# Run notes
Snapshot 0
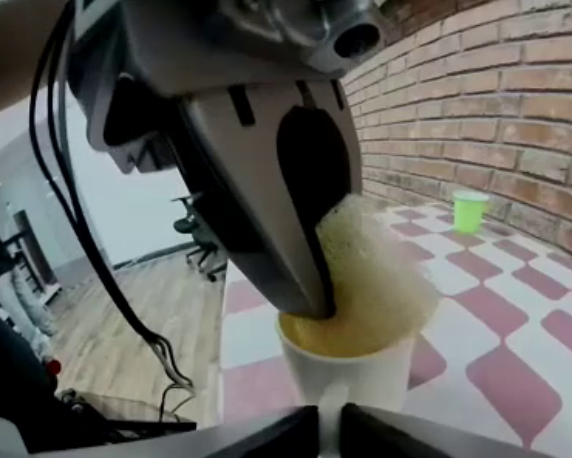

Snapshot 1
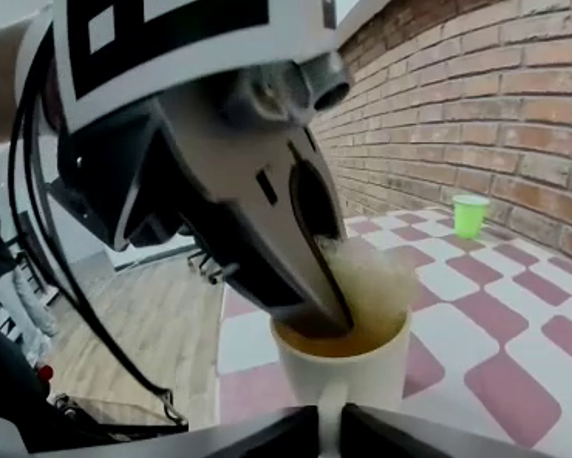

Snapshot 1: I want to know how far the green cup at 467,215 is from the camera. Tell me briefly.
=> Approximately 0.394 m.
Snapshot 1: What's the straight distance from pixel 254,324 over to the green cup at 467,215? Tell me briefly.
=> Somewhere around 0.448 m.
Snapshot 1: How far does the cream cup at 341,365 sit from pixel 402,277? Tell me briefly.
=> It's about 0.052 m.
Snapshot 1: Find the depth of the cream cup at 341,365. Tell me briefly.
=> 0.088 m or so.
